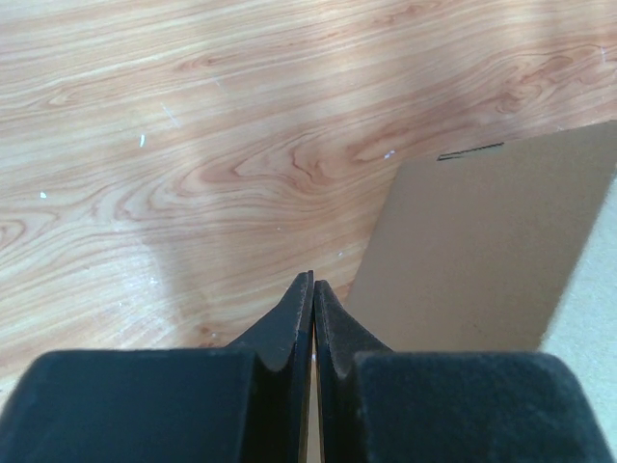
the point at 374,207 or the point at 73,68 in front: the point at 73,68
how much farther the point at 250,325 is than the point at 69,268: 0.038 m
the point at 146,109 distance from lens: 0.224 m
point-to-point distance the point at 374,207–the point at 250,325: 0.123 m
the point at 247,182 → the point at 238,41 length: 0.087 m
